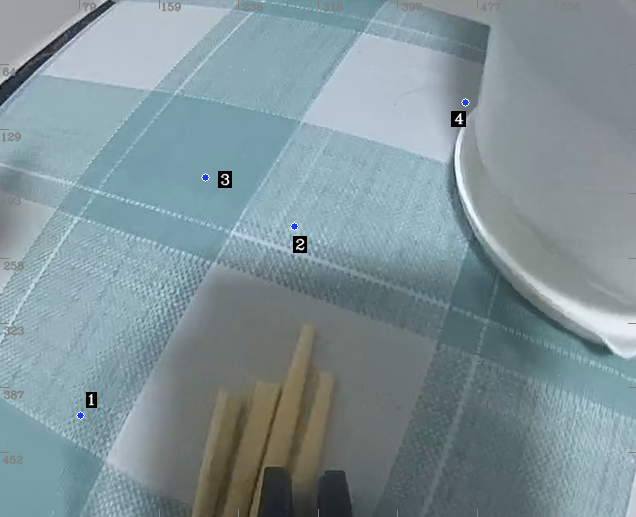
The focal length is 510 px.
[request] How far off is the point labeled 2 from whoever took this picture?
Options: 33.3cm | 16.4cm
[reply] 16.4cm
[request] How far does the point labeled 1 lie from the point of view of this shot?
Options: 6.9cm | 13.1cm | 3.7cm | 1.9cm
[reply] 13.1cm
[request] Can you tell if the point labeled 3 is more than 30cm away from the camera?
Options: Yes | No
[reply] No
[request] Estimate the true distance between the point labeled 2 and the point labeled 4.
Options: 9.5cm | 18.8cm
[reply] 9.5cm
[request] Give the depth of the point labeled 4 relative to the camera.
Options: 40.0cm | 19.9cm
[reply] 19.9cm
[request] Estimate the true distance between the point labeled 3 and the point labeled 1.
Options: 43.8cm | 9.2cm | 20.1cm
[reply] 9.2cm
